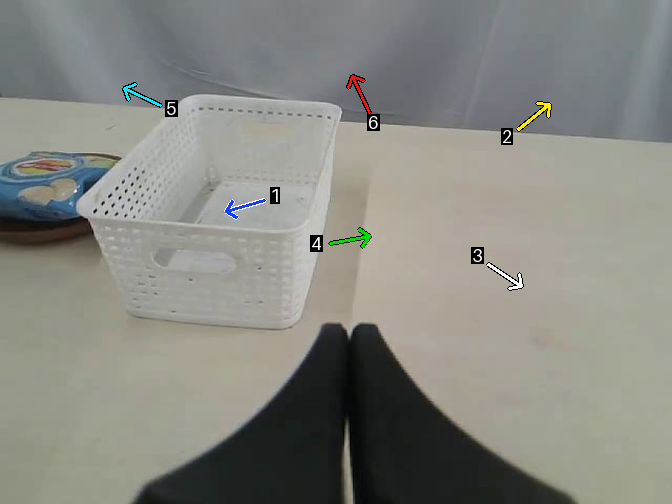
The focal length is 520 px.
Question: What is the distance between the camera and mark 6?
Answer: Close to 101.5 cm.

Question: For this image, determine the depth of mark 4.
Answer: It's about 46.4 cm away.

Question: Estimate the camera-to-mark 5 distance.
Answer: About 104.3 cm.

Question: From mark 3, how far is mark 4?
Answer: I get 13.4 cm.

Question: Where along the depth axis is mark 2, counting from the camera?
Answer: Maybe 99.5 cm.

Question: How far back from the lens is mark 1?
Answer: 48.4 cm or so.

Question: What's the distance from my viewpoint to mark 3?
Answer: It's about 41.3 cm away.

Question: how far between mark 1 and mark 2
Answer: I'd say 75.6 cm.

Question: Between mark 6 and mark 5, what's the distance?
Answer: I get 45.6 cm.

